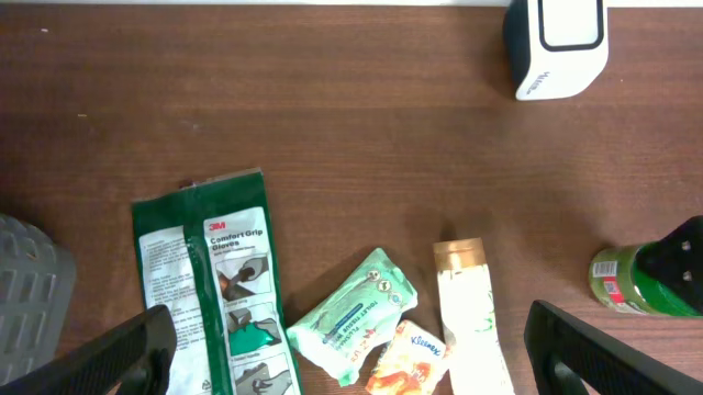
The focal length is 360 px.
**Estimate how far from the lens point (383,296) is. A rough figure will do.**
0.33 m

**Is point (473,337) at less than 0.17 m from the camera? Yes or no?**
no

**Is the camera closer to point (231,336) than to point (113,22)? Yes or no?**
yes

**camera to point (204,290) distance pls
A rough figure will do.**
0.34 m

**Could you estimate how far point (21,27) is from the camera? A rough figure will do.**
0.42 m

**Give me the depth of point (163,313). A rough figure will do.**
0.09 m

